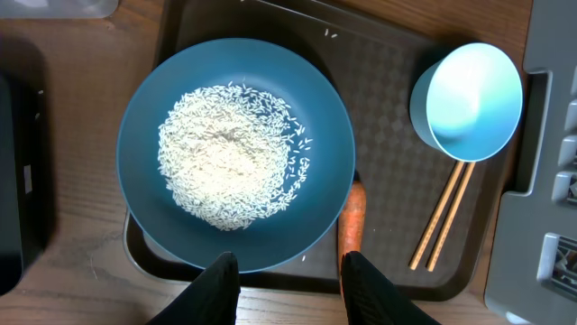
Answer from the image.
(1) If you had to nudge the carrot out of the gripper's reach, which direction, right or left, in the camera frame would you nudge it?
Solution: right
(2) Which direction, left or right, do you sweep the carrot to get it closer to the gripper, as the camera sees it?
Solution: left
